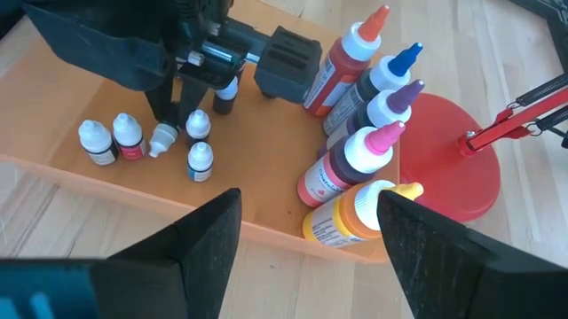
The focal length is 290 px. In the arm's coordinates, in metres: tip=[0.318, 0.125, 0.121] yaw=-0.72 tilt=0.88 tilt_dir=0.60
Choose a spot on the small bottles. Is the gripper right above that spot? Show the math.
Small bottles: pixel (200, 159)
Going straight down, the gripper lands at: (248, 258)
Error right in the image ≈ -0.045 m
Error up in the image ≈ 0.058 m
Image right, in the arm's axes = (cos(yaw), sin(yaw)) = (cos(-0.72), sin(-0.72)) = (0.752, -0.659)
Image up, in the arm's axes = (-sin(yaw), cos(yaw)) = (0.659, 0.752)
Move = error right × image right + error up × image up = -0.045 × (0.752, -0.659) + 0.058 × (0.659, 0.752) = (0.004, 0.073) m
Goal = tip + move = (0.318, 0.125) + (0.004, 0.073) = (0.322, 0.198) m
Length of the move = √(0.004² + 0.073²) = 0.073 m
Lined up (within 0.02 m)? 0.073 ≥ 0.02, so no
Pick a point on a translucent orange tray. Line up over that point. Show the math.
Translucent orange tray: pixel (265, 168)
Going straight down, the gripper lands at: (248, 258)
Error right in the image ≈ 0.010 m
Error up in the image ≈ 0.077 m
Image right, in the arm's axes = (cos(yaw), sin(yaw)) = (cos(-0.72), sin(-0.72)) = (0.752, -0.659)
Image up, in the arm's axes = (-sin(yaw), cos(yaw)) = (0.659, 0.752)
Move = error right × image right + error up × image up = 0.010 × (0.752, -0.659) + 0.077 × (0.659, 0.752) = (0.058, 0.051) m
Goal = tip + move = (0.318, 0.125) + (0.058, 0.051) = (0.376, 0.176) m
Length of the move = √(0.058² + 0.051²) = 0.077 m
Lined up already (within 0.02 m)? 0.077 ≥ 0.02, so no
